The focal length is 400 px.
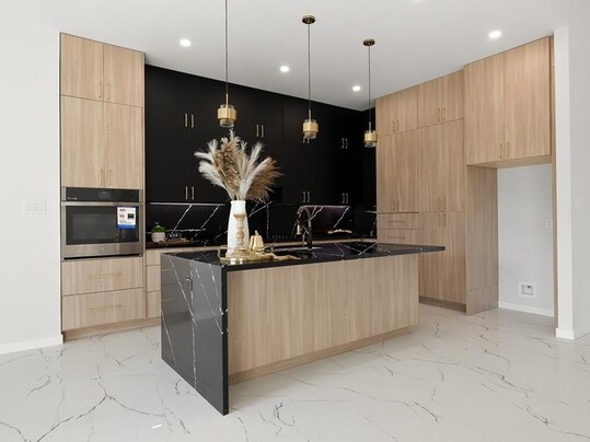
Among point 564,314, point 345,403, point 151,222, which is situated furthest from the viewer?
point 151,222

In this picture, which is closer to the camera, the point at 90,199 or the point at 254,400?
the point at 254,400

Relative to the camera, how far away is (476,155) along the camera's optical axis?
14.3 ft

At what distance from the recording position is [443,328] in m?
3.94

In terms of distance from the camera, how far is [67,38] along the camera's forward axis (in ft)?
12.3

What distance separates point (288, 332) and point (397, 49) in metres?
3.10

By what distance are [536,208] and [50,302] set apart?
5.13 metres

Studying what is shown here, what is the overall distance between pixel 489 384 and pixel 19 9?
184 inches

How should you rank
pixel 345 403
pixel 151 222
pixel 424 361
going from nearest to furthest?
pixel 345 403 → pixel 424 361 → pixel 151 222

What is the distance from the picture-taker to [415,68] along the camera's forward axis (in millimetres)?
4600

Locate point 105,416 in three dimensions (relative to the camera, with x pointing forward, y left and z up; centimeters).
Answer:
(227, 107, -111)

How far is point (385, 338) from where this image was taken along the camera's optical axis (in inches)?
141

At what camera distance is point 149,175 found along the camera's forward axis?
453 centimetres

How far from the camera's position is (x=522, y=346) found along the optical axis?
3.34 metres

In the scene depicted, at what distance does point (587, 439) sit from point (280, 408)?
62.5 inches

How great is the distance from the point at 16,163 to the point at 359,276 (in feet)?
10.2

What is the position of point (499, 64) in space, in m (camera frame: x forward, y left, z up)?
(4.12, -2.17, 1.67)

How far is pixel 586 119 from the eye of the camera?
376cm

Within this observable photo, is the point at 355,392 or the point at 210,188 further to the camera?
the point at 210,188

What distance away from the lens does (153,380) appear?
9.13ft

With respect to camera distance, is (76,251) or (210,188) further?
(210,188)

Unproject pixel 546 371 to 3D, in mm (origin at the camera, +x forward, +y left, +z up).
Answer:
(2777, -1801, -1076)

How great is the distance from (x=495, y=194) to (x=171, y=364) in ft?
13.6
